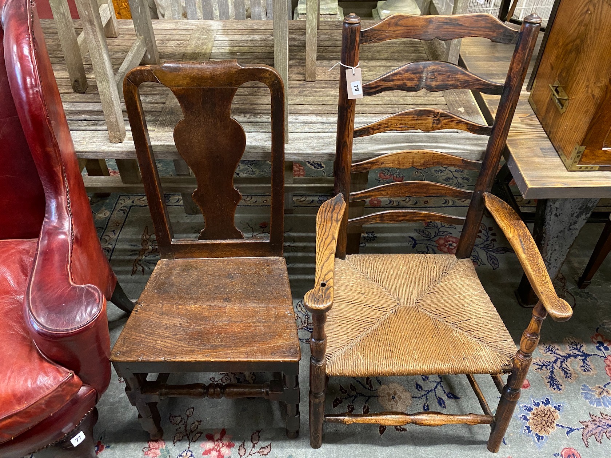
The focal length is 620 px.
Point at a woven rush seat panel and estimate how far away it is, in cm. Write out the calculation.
Pixel: (413, 318)
Edges: (332, 309), (508, 333)
Size in pixels = sqrt((508 - 332)**2 + (333 - 309)**2) = 178 px
Actual size ~ 49.6 cm
Depth = focal length * actual size / size in pixels = 620 * 49.6 / 178 = 172.8 cm
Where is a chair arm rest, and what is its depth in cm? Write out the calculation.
Pixel: (66, 311)
Edges: (43, 225), (98, 393)
Size in pixels = sqrt((98 - 43)**2 + (393 - 225)**2) = 177 px
Actual size ~ 43.9 cm
Depth = focal length * actual size / size in pixels = 620 * 43.9 / 177 = 153.8 cm
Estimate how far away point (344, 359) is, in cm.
162.6
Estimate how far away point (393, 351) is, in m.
1.64
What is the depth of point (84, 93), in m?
2.15
